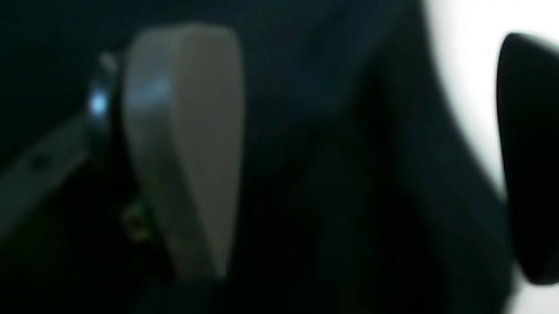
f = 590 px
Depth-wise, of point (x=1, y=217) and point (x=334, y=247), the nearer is point (x=1, y=217).
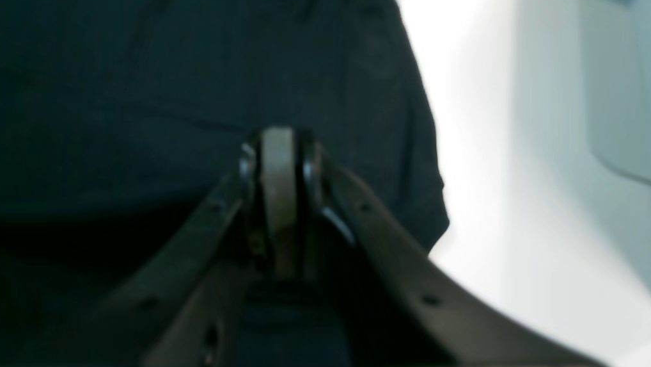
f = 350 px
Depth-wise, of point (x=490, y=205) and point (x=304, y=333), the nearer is point (x=304, y=333).
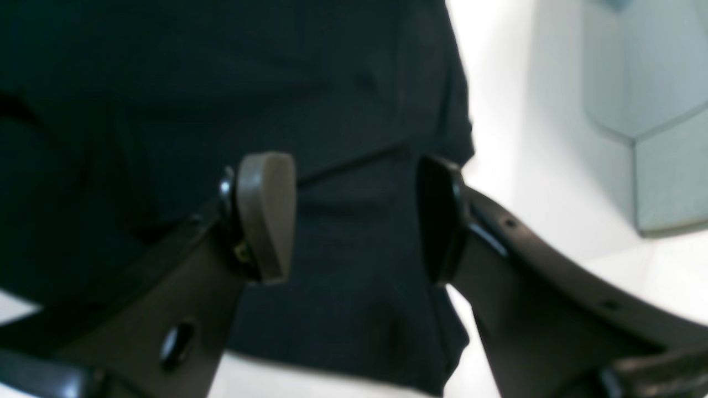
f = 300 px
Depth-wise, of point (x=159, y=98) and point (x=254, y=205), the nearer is point (x=254, y=205).
